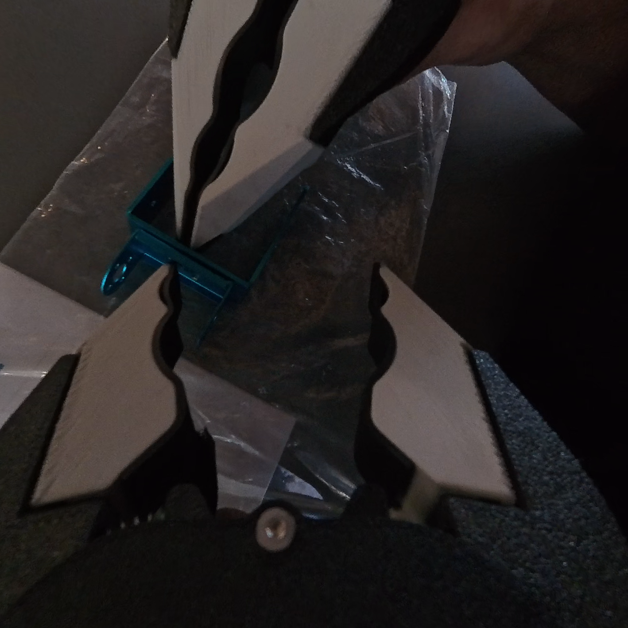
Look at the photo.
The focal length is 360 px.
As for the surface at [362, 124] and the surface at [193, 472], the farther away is the surface at [362, 124].
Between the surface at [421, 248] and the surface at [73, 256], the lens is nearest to the surface at [73, 256].
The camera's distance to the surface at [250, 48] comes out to 11.4 cm.
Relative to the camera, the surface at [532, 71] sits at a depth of 21.5 cm.
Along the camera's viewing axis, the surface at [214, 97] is 11.3 cm out.
